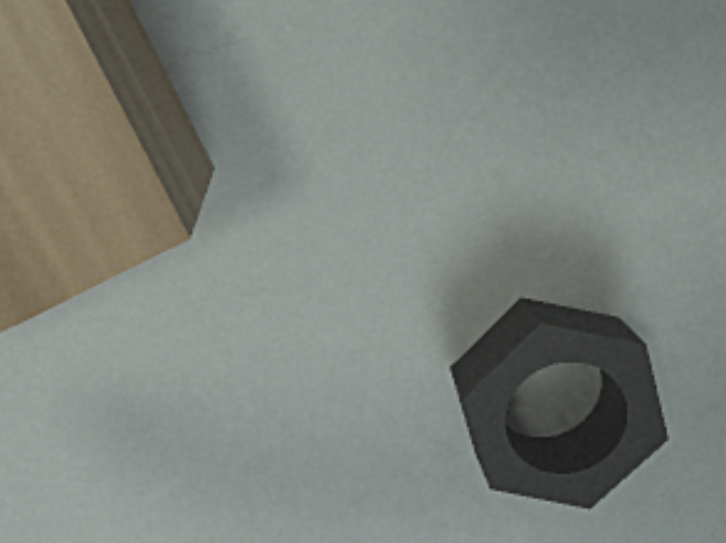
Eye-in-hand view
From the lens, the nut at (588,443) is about 169 millimetres away.
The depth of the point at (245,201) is 163 millimetres.
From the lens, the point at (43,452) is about 171 millimetres away.
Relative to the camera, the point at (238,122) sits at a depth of 160 millimetres.
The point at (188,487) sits 174 millimetres from the camera.
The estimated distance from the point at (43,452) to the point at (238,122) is 61 millimetres.
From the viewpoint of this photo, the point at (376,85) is 161 millimetres away.
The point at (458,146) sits 164 millimetres from the camera.
